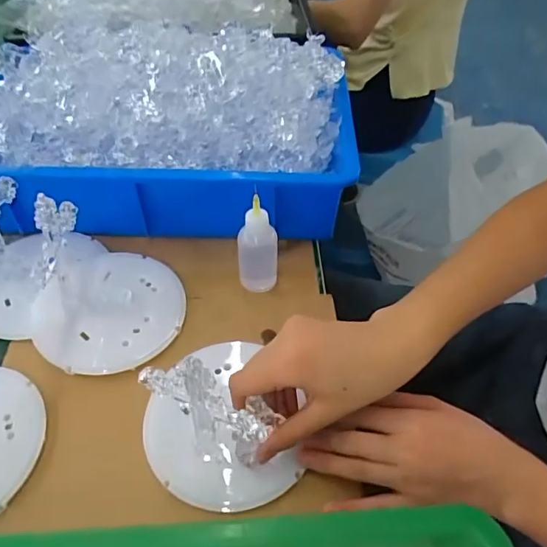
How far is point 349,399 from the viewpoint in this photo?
313 millimetres

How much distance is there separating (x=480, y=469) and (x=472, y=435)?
0.022 metres

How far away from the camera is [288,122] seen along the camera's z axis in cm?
46.0

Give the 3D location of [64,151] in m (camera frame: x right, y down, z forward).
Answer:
(-0.196, -0.115, 0.455)

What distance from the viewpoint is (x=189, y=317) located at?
1.451 ft

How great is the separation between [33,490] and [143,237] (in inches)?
9.90

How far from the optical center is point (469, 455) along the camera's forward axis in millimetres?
327

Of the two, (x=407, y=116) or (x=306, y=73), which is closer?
(x=306, y=73)

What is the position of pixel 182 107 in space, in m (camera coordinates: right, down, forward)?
(-0.094, -0.170, 0.495)

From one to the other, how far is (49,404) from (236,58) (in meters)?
0.353

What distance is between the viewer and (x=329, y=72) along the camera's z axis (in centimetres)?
51.8

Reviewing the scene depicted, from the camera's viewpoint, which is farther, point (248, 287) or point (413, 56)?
point (413, 56)

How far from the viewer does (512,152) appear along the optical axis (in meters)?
1.415

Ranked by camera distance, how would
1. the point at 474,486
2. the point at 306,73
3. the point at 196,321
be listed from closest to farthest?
1. the point at 474,486
2. the point at 196,321
3. the point at 306,73

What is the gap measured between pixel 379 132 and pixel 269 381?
34.01 inches

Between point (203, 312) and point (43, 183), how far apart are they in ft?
0.616

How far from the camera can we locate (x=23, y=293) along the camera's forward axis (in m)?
0.449

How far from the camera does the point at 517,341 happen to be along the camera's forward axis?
0.521 metres

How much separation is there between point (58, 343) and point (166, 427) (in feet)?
0.424

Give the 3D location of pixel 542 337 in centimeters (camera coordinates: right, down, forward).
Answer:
(28.0, 6.6, 50.9)

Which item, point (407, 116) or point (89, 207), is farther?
point (407, 116)

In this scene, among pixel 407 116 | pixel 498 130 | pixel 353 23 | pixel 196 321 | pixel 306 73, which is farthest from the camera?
pixel 498 130

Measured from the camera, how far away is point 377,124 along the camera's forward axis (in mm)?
1039
